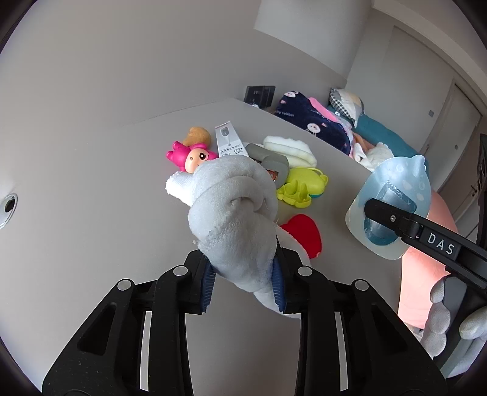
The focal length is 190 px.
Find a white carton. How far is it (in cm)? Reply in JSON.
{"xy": [228, 143], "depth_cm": 19.8}
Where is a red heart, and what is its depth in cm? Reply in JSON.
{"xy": [304, 231], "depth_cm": 16.7}
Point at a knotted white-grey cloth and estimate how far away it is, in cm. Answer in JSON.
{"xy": [234, 210], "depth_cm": 8.4}
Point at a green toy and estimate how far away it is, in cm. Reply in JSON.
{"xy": [301, 186], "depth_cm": 21.1}
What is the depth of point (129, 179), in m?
0.191
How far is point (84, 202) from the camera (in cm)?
15.1
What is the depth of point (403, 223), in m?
0.101
